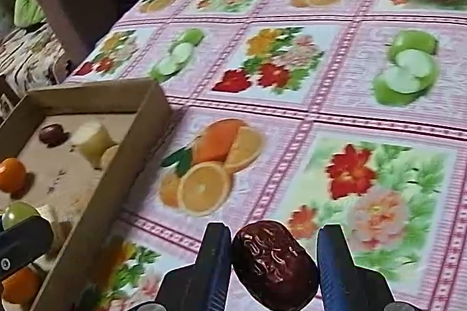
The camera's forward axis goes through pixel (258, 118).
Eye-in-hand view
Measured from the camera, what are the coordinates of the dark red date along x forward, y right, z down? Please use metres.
[0.115, 0.001, 0.042]
